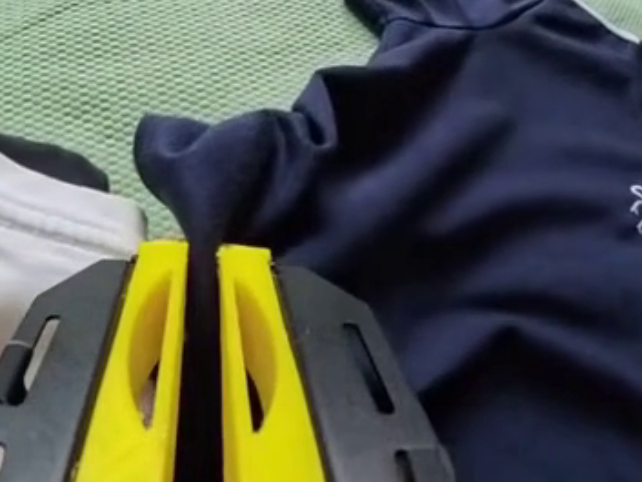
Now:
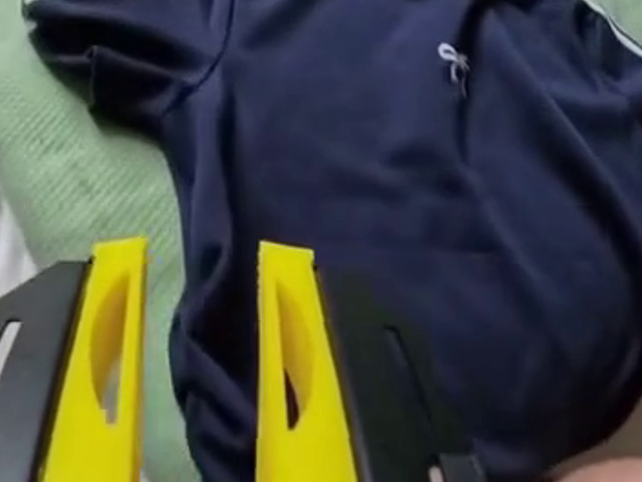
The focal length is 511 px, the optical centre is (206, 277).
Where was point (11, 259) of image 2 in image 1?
out of view
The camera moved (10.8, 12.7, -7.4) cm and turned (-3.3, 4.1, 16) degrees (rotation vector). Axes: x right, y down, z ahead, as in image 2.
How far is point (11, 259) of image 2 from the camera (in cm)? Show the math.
In image 1: out of view, so can't triangulate
Estimated depth: about 23.6 cm
